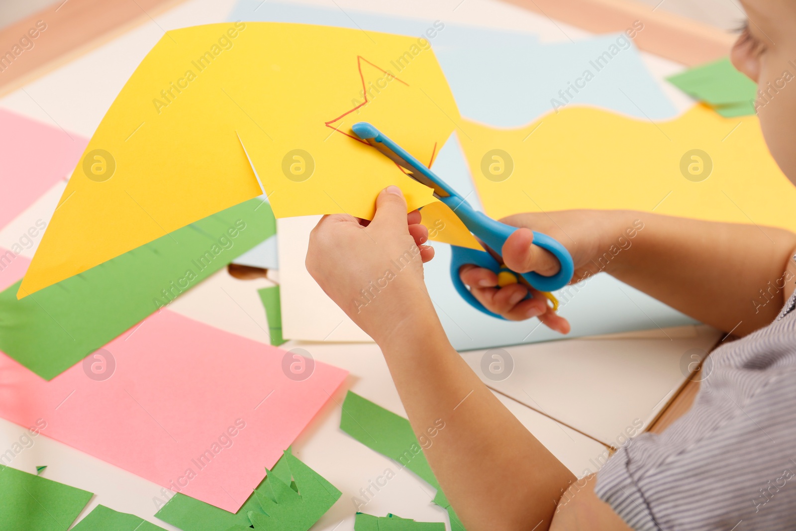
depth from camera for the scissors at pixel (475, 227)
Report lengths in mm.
401
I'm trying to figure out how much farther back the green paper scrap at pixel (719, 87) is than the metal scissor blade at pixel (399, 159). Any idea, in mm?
236
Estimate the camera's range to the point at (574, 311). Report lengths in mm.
456
